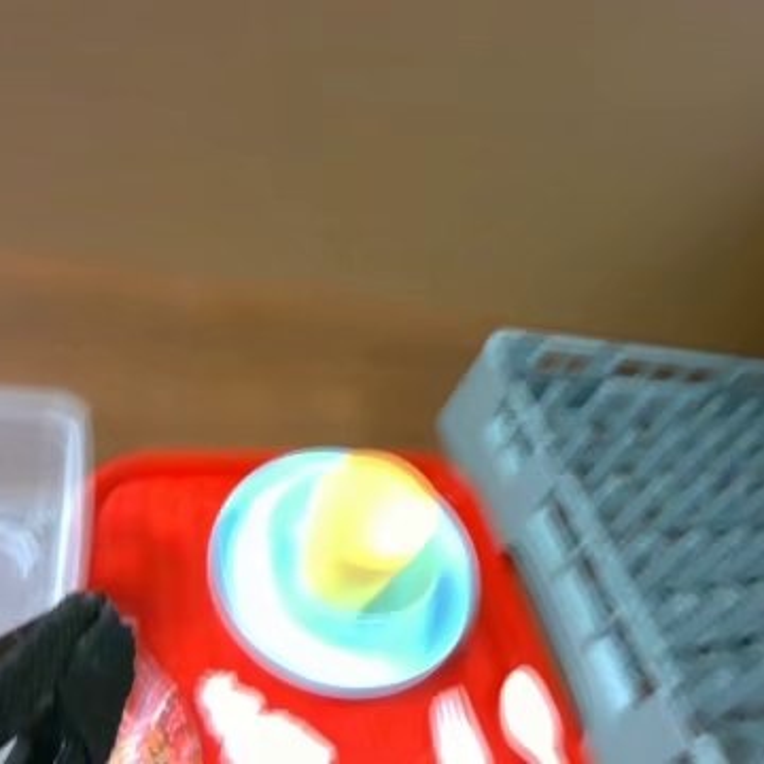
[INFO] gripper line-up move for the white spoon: 46 mm right, 326 mm down
